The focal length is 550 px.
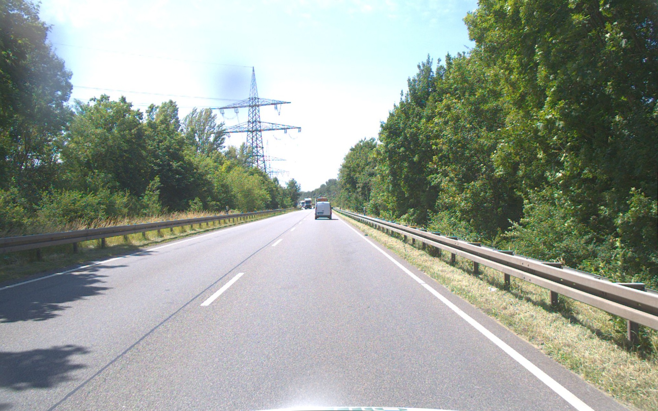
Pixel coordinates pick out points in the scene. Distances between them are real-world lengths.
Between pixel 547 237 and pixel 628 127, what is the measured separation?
13.8 ft

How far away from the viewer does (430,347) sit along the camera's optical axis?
597 centimetres

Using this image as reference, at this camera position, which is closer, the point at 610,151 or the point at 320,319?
the point at 320,319

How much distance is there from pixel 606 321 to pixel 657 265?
5.16 metres

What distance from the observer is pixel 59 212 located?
22.8 metres

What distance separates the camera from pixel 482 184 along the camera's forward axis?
24019mm

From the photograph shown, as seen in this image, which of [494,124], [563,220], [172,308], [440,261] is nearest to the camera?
[172,308]

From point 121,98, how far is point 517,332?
45979 mm

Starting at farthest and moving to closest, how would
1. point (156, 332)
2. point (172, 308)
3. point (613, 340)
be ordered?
point (172, 308), point (156, 332), point (613, 340)

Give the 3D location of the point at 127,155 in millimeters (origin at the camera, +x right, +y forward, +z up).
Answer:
(-17454, 46750, 3766)

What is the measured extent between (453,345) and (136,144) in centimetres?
4440

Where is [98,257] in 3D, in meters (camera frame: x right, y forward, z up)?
(-6.48, 15.20, -1.44)

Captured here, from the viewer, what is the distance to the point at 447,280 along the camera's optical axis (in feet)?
35.9

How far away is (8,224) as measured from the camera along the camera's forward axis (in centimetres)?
2071

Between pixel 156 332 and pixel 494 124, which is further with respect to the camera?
pixel 494 124

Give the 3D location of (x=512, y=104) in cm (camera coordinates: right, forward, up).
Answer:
(508, 1576, 265)

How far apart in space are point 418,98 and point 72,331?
34984 millimetres

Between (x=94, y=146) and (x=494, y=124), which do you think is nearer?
(x=494, y=124)

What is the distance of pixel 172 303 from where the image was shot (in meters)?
8.26

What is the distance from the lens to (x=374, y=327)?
6.90 m

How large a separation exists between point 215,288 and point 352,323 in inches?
139

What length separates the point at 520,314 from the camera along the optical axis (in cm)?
761

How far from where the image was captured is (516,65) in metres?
15.6
